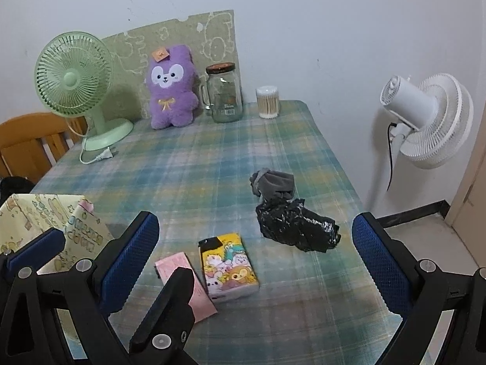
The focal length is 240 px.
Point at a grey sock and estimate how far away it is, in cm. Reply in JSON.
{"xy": [275, 184], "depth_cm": 32.0}
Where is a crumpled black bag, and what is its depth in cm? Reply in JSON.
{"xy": [296, 225], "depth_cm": 25.8}
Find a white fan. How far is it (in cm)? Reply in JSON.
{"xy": [429, 120], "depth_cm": 52.3}
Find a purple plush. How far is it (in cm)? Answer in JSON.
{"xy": [171, 88], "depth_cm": 57.2}
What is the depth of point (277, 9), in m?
0.575
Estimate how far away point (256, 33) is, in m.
0.606
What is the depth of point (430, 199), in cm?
100.1
